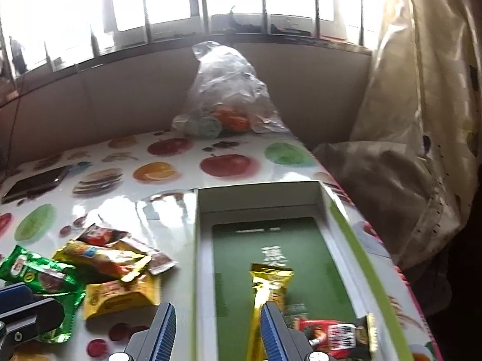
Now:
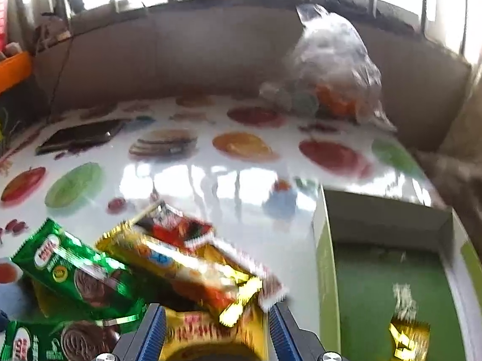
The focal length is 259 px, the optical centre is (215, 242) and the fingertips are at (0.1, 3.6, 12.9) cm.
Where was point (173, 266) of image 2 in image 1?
[96, 256]
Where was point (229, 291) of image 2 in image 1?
[128, 264]
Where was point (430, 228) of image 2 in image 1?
[307, 201]
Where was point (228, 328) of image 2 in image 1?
[128, 285]
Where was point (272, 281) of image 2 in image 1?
[162, 257]
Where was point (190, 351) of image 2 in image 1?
[109, 304]
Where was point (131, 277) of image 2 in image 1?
[75, 270]
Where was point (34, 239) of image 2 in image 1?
[9, 260]
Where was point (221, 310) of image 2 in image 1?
[123, 276]
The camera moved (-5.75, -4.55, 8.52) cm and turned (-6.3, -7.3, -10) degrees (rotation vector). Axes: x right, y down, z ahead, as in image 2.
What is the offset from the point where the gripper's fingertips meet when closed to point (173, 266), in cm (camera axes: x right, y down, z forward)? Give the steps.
In image 1: (96, 256)
Lens distortion: small
With the camera's turn undone = (96, 256) rotated by (6.3, 7.3, 10) degrees = (135, 210)
Parallax in y = 210 − 266 = -56 px
Pixels from centre = 210 − 242 = -32 px
Depth = (focal length × move down − pixels from centre × move ahead) ÷ parallax = (259 × (-4.55) − (-32) × 8.52) ÷ (-56) = (-1178.45 − (-272.64)) ÷ (-56) = -905.81 ÷ (-56) = 16.2 cm
Right of the camera = (x − centre x) × depth ÷ focal length = (173 − 215) × 16.2 ÷ 259 = -2.6 cm
Down from the camera = (y − centre y) × depth ÷ focal length = (266 − 242) × 16.2 ÷ 259 = 1.5 cm
Offset = (right, down, depth) − fingertips = (-2.6, 1.5, 16.2) − (0.1, 3.6, 12.9) = (-2.7, -2.1, 3.3) cm
Would closing now pinch that exact spot? no
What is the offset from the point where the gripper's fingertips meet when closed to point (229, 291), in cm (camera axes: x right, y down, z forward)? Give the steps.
In image 1: (128, 264)
Lens distortion: small
With the camera's turn undone = (128, 264) rotated by (6.3, 7.3, 10) degrees = (163, 223)
Parallax in y = 223 − 291 = -68 px
Pixels from centre = 223 − 242 = -19 px
Depth = (focal length × move down − pixels from centre × move ahead) ÷ parallax = (259 × (-4.55) − (-19) × 8.52) ÷ (-68) = (-1178.45 − (-161.88)) ÷ (-68) = -1016.57 ÷ (-68) = 14.9 cm
Right of the camera = (x − centre x) × depth ÷ focal length = (229 − 215) × 14.9 ÷ 259 = 0.8 cm
Down from the camera = (y − centre y) × depth ÷ focal length = (291 − 242) × 14.9 ÷ 259 = 2.8 cm
Offset = (right, down, depth) − fingertips = (0.8, 2.8, 14.9) − (0.1, 3.6, 12.9) = (0.7, -0.8, 2.0) cm
Would closing now pinch that exact spot? no
